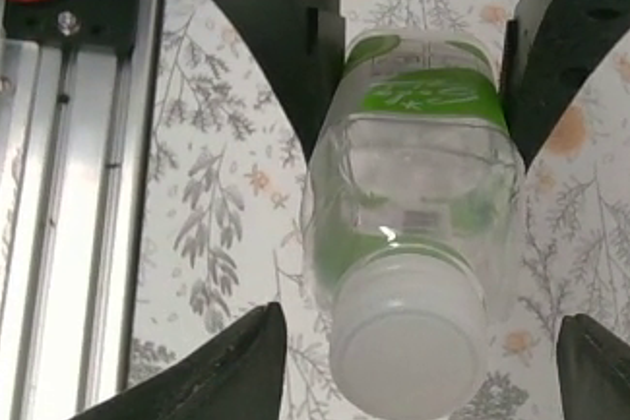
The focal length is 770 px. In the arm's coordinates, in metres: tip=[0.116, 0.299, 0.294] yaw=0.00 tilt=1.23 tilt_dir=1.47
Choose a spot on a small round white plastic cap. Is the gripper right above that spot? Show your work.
Small round white plastic cap: pixel (409, 339)
Where the gripper would land: (421, 329)
Error right in the picture: about -0.002 m
Error up in the picture: about -0.002 m
Picture right, in the arm's axes = (cos(yaw), sin(yaw)) = (cos(0.00), sin(0.00)) = (1.000, 0.000)
Picture up, in the arm's axes = (-sin(yaw), cos(yaw)) = (0.000, 1.000)
Move = error right * picture right + error up * picture up = -0.002 * (1.000, 0.000) + (-0.002) * (0.000, 1.000) = (-0.002, -0.002) m
Goal = tip + move = (0.116, 0.299) + (-0.002, -0.002) = (0.114, 0.297) m
Distance to move = sqrt((-0.002)^2 + (-0.002)^2) = 0.003 m
Lined up (within 0.02 m)? 0.003 < 0.02, so yes
